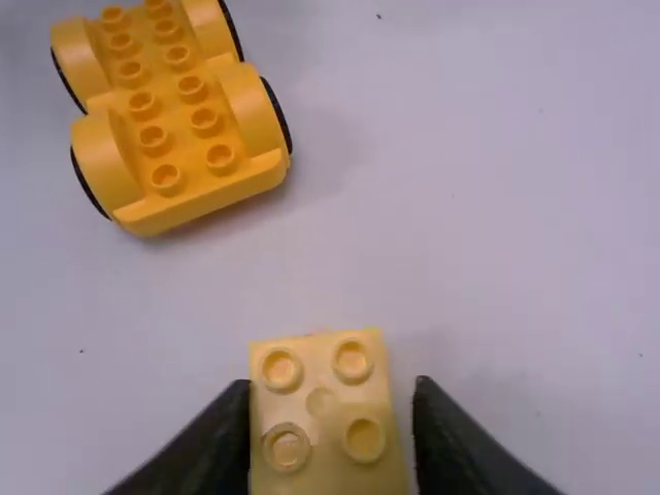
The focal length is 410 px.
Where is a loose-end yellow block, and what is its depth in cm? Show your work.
Location: (324, 432)
Endpoints: (250, 414), (393, 411)
Size in the image = √((393 - 250)² + (414 - 411)²) = 143 px
Physical size ≈ 3.1 cm
Distance = focal length × physical size / size in the image = 410 × 3.1 / 143 = 8.9 cm
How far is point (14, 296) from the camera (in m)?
0.123
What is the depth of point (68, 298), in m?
0.122
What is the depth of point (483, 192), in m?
0.133
